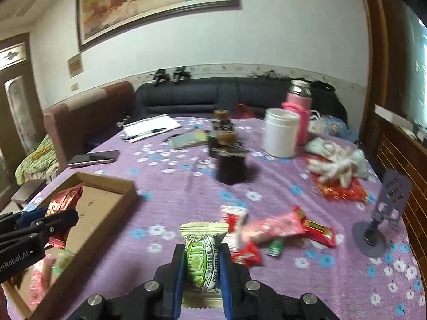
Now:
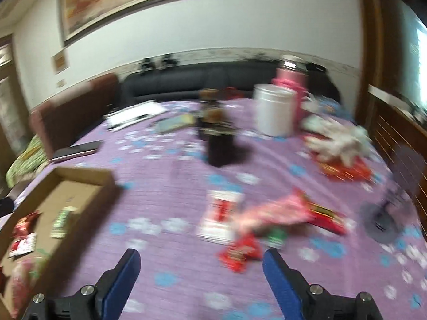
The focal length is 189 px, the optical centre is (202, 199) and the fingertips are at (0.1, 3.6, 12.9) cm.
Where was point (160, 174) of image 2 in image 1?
[175, 187]
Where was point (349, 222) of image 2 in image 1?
[340, 237]
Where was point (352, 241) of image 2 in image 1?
[342, 253]
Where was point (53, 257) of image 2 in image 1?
[76, 255]
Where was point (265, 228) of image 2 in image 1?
[265, 239]
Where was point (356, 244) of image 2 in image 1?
[345, 257]
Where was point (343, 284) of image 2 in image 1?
[331, 289]
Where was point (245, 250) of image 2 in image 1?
[248, 256]
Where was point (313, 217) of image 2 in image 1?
[308, 231]
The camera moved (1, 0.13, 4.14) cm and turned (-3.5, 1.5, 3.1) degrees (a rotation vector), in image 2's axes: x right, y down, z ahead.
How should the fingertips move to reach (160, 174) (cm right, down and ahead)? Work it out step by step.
Match in image 1: (175, 187)
Lens distortion: small
Without the rotation = (175, 187) rotated by (3.5, -1.5, -3.1) degrees = (169, 177)
Parallax in x = 169 - 160 = 9 px, too small to triangulate
Depth ≈ 31.5 cm
Right of the camera ≈ -7.2 cm
Down from the camera ≈ -4.3 cm
Offset = (right, down, depth) - fingertips = (-7.2, -4.3, 31.5) - (0.1, 3.6, 12.9) = (-7.3, -7.9, 18.6) cm
Would the fingertips close on that exact spot? no
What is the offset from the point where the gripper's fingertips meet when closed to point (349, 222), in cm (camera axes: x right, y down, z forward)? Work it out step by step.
Match in image 1: (340, 237)
Lens distortion: too large to triangulate
Depth ≈ 19.0 cm
Right of the camera ≈ 19.3 cm
Down from the camera ≈ 3.0 cm
Offset = (right, down, depth) - fingertips = (19.3, 3.0, 19.0) - (0.1, 3.6, 12.9) = (19.2, -0.6, 6.1) cm
Would the fingertips close on that exact spot? no
